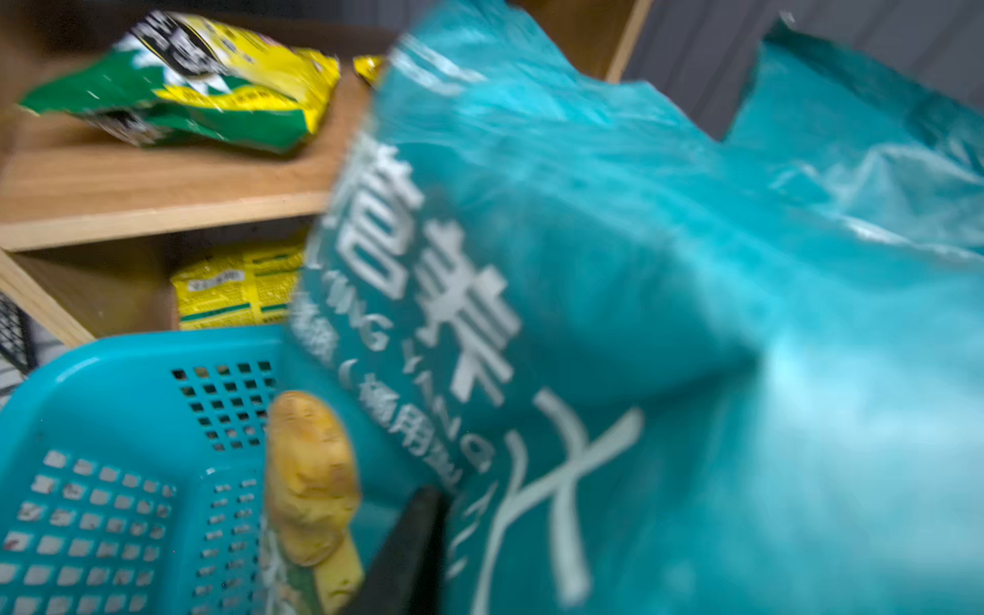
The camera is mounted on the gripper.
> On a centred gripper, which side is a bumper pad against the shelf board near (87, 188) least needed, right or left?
Right
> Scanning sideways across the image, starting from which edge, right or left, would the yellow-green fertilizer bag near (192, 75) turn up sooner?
Left
